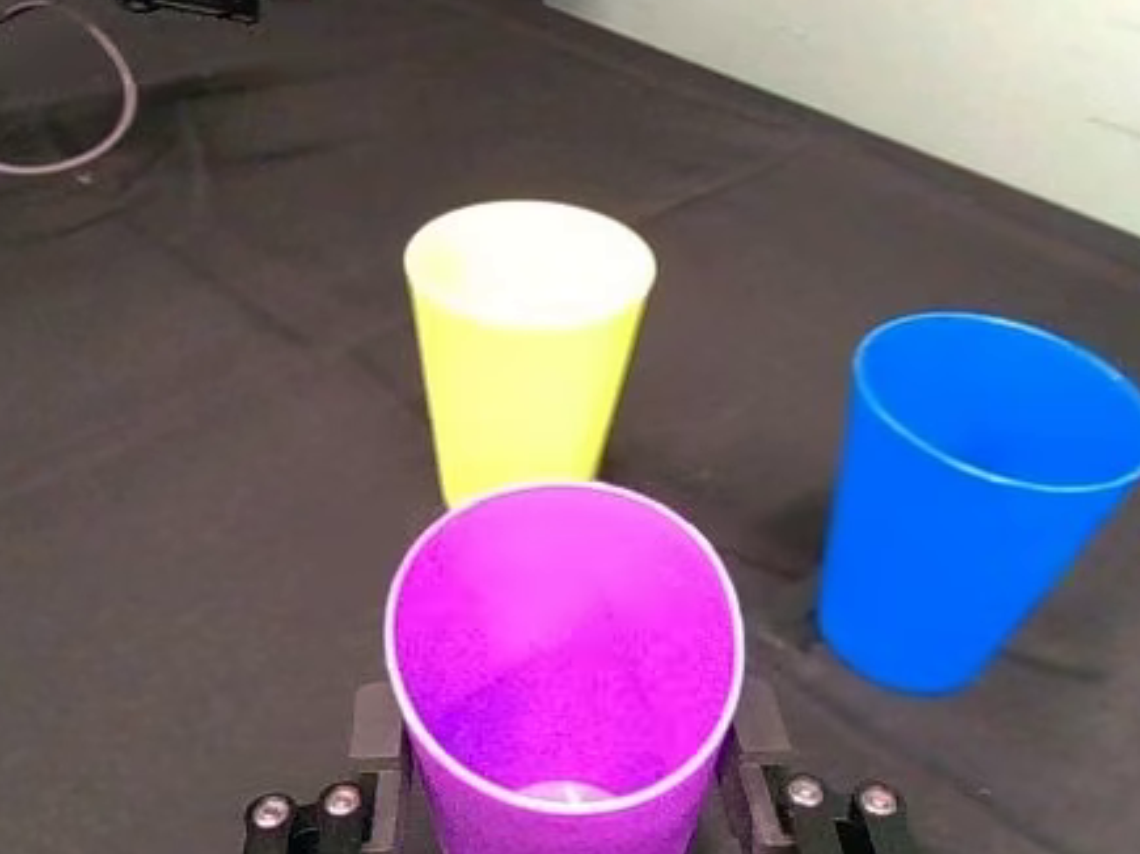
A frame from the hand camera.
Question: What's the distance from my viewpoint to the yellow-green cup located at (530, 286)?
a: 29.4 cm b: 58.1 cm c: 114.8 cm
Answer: a

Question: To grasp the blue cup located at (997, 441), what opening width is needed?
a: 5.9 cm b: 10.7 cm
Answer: a

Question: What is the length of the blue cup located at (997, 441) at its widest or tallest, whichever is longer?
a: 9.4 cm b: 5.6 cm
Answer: a

